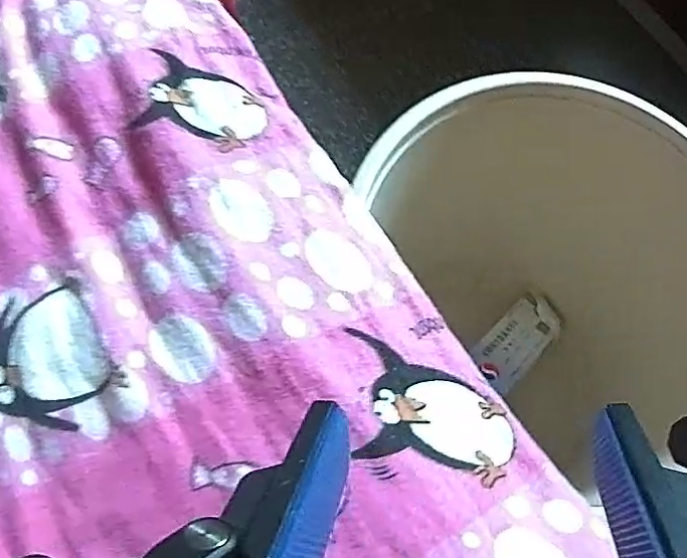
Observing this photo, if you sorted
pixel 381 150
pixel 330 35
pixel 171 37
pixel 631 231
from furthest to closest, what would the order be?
pixel 330 35 > pixel 631 231 > pixel 381 150 > pixel 171 37

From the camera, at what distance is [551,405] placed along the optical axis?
51.8 cm

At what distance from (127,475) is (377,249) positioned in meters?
0.113

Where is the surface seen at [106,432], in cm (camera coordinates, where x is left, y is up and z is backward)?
(7.6, -4.7, -18.1)

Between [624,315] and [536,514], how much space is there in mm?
367

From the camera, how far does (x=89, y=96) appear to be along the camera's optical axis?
9.04 inches

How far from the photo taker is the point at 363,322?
19.9 centimetres

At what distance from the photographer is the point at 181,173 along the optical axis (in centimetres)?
21.5

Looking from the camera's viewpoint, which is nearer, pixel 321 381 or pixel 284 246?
pixel 321 381

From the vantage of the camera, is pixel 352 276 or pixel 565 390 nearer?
pixel 352 276

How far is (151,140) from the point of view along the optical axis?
0.722 feet

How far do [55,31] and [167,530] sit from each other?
212 mm

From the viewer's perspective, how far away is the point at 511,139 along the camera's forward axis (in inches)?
15.47

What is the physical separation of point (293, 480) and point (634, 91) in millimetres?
1052

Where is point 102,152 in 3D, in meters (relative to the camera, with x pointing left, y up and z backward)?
(0.093, 0.047, -0.221)

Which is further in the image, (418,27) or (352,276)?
(418,27)

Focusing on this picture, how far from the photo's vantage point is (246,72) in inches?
9.68

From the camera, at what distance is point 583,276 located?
504 mm

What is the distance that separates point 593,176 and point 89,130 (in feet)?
1.106

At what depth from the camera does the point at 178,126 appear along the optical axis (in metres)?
0.223

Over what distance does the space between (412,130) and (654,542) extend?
29.1 centimetres

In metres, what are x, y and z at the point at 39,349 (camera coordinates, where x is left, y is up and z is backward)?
(0.103, -0.023, -0.190)

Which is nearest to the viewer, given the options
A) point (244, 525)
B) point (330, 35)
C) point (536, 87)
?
point (244, 525)
